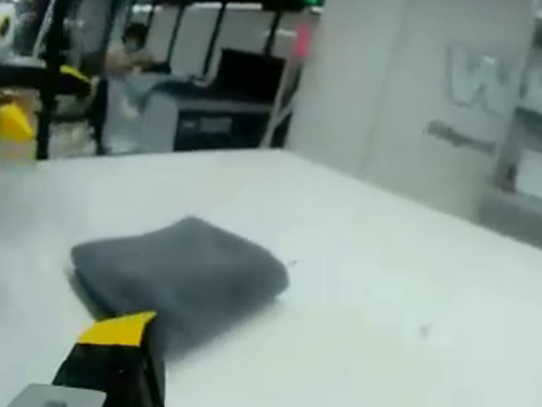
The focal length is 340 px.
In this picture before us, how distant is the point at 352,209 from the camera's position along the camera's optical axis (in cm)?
75.8

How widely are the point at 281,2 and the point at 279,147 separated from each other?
1894 millimetres

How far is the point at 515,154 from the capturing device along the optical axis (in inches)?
69.80

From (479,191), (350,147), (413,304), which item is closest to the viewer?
(413,304)

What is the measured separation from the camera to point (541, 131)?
181.0 cm

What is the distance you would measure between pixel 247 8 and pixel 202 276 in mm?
4242

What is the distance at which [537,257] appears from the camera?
0.643 m

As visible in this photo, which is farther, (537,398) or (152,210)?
(152,210)

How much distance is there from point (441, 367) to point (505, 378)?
84 millimetres

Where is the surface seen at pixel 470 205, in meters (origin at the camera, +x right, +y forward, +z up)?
(1.466, 2.240, -0.043)

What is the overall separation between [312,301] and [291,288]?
0.032 metres

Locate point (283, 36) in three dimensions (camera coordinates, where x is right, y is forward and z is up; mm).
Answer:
(73, 3545, 1868)

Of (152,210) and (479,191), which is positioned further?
(479,191)

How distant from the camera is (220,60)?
12.721 ft

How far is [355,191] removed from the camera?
0.898 metres

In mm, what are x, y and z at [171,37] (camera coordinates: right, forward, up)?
(-1615, 4608, 2403)

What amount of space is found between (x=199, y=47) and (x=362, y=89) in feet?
9.239

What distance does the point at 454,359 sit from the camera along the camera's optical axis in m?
0.320

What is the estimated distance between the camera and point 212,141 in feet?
8.280

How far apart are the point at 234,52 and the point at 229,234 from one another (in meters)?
3.744

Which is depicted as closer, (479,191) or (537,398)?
(537,398)

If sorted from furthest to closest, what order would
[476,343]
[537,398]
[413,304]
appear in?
1. [413,304]
2. [476,343]
3. [537,398]

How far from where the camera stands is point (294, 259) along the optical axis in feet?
1.635
